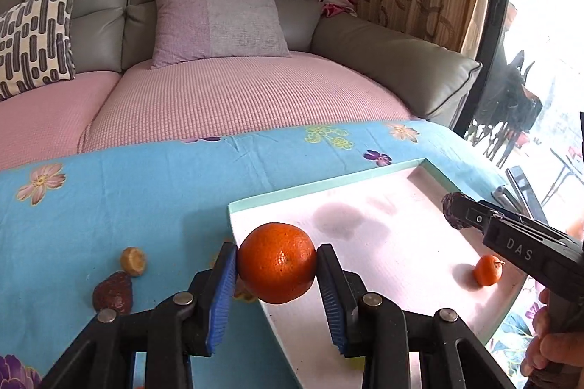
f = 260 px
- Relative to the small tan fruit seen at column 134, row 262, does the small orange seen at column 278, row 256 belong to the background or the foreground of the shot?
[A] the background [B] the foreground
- B
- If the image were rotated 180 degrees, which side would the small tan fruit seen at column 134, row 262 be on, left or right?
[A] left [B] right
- B
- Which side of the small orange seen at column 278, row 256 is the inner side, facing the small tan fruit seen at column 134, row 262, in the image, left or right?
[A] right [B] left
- B
